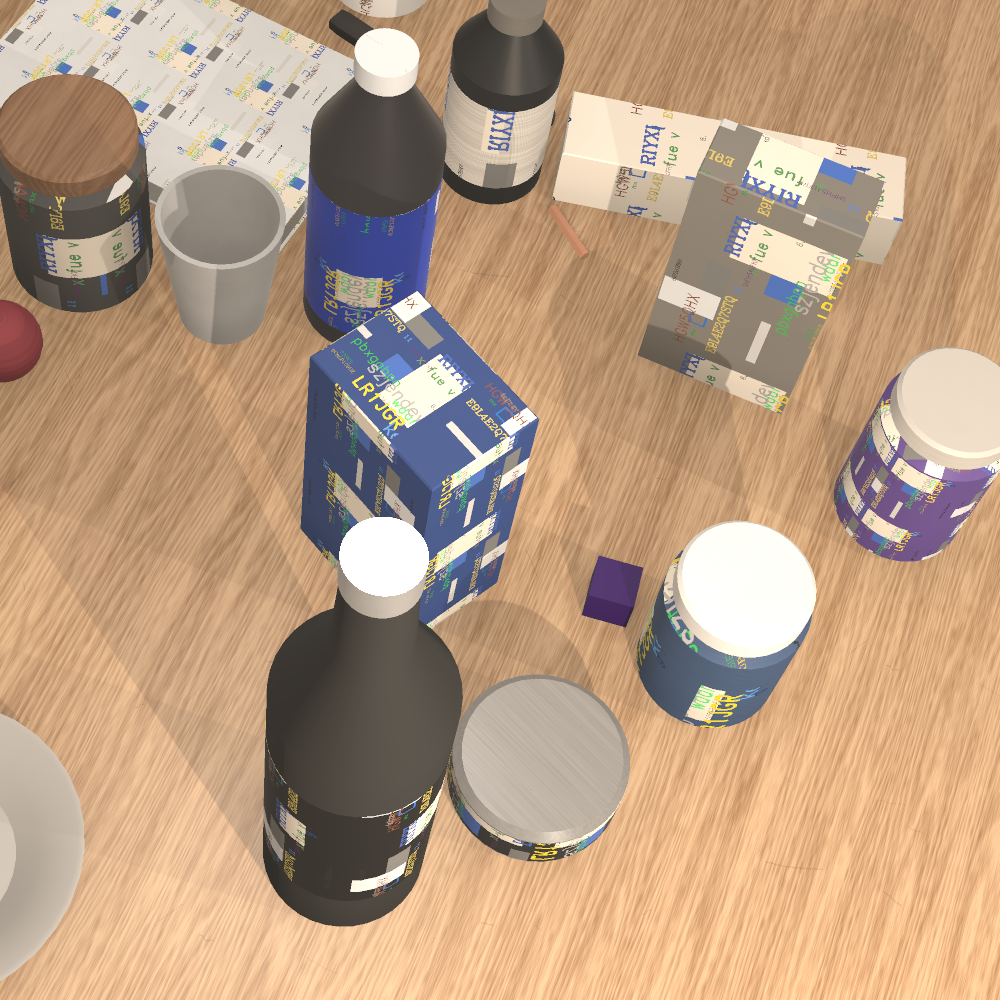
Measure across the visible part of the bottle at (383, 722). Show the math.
True span ~ 7.3 cm
Endpoints: (266, 718), (457, 725)
Span in the image = sqrt((457 - 266)**2 + (725 - 718)**2) = 191 px
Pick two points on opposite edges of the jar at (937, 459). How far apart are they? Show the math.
True span ~ 6.7 cm
Endpoints: (868, 421), (988, 487)
Span in the image = sqrt((988 - 868)**2 + (487 - 421)**2) = 137 px
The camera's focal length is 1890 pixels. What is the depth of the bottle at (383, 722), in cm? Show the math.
Depth = focal length * true span / span in the image = 1890 * 7.3 / 191 = 72.2 cm
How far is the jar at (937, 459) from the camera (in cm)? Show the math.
Depth = focal length * true span / span in the image = 1890 * 6.7 / 137 = 92.4 cm
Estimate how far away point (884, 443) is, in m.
0.938
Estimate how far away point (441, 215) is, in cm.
108.3
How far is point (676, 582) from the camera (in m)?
0.879
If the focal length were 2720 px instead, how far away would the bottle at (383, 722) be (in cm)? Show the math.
Depth = focal length * true span / span in the image = 2720 * 7.3 / 191 = 104.0 cm
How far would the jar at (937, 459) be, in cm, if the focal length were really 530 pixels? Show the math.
Depth = focal length * true span / span in the image = 530 * 6.7 / 137 = 25.9 cm
